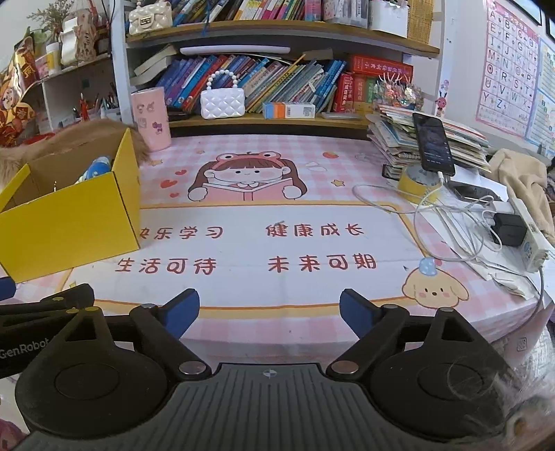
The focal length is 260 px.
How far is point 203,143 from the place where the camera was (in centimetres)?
62.4

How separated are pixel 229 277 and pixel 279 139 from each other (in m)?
0.464

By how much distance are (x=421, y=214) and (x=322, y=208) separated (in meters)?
0.179

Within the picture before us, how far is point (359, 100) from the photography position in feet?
2.406

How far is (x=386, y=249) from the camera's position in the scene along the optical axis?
323 millimetres

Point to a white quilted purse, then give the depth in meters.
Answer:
[223,101], 0.642 meters

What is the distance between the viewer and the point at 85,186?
9.23 inches

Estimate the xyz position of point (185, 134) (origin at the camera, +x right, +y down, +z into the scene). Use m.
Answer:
(-0.244, -0.283, 0.699)

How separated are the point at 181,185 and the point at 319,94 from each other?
505 millimetres

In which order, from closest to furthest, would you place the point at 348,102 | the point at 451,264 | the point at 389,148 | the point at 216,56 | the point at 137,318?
the point at 137,318 → the point at 451,264 → the point at 389,148 → the point at 216,56 → the point at 348,102

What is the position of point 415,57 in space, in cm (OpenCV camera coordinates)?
(52.9, -62.6, 66.2)

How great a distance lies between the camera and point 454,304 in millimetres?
246

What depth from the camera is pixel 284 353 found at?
0.217 m

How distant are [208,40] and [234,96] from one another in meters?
0.217

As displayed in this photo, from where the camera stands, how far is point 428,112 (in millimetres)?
634

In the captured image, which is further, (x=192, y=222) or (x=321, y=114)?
(x=321, y=114)

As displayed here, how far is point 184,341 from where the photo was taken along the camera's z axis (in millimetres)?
225

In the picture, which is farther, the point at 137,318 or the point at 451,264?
the point at 451,264

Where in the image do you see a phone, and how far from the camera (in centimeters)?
(433, 142), 42.0 centimeters
